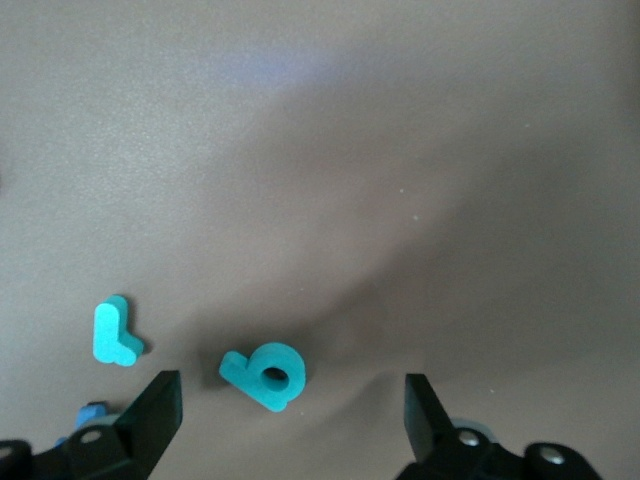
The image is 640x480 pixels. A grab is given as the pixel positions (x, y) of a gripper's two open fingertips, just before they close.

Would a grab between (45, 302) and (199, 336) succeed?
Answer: Yes

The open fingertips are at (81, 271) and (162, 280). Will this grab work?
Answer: No

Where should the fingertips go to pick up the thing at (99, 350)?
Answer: [[73, 321], [169, 331]]

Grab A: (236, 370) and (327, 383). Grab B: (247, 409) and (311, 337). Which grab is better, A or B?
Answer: B

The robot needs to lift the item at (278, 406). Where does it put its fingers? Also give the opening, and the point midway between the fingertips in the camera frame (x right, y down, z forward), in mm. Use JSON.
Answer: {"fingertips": [[206, 413], [331, 318]], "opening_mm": 70, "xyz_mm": [-23, 52, 160]}

